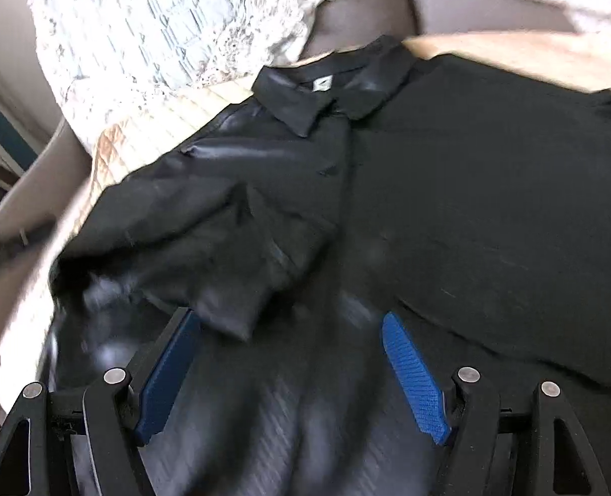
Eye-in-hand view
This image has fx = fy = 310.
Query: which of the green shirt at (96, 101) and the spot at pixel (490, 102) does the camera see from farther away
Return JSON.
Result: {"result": null}
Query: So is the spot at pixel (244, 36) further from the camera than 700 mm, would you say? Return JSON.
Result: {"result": false}
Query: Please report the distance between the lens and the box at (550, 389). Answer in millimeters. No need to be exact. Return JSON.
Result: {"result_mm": null}
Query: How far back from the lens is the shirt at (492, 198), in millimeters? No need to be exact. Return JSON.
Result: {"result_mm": 172}
